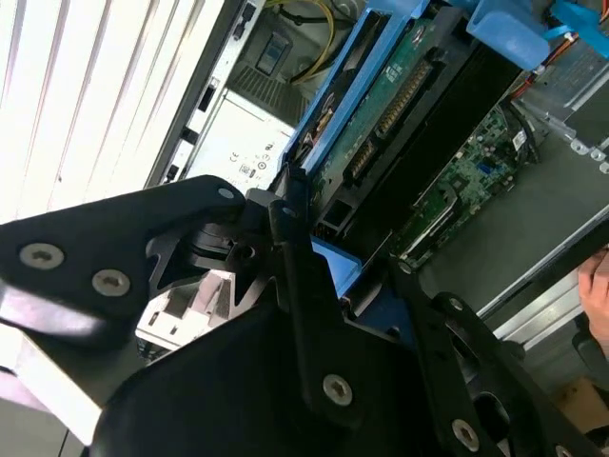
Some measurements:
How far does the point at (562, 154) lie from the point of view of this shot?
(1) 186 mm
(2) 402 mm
2
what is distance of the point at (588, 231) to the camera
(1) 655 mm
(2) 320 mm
2
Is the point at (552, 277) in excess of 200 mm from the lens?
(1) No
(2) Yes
2
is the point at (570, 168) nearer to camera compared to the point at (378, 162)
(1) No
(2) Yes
1
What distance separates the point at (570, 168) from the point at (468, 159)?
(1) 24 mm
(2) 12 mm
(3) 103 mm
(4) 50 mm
3
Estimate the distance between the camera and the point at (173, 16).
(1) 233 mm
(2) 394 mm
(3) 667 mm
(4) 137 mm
2
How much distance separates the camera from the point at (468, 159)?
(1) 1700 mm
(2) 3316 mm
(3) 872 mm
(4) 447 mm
4
